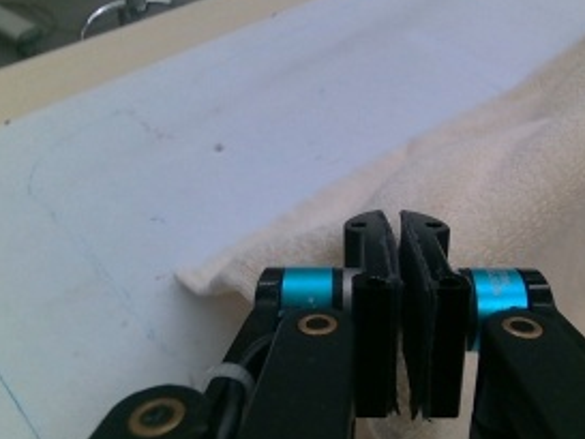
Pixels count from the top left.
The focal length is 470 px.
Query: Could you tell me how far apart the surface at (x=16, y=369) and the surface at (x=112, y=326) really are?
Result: 3.8 centimetres.
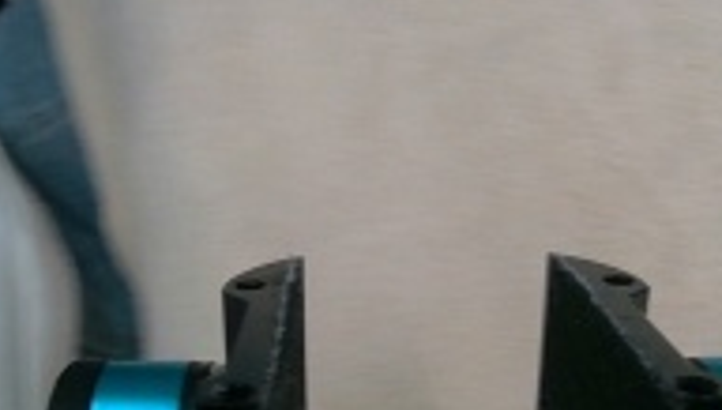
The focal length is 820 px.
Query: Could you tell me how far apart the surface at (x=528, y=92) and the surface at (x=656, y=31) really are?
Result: 4.3 centimetres.
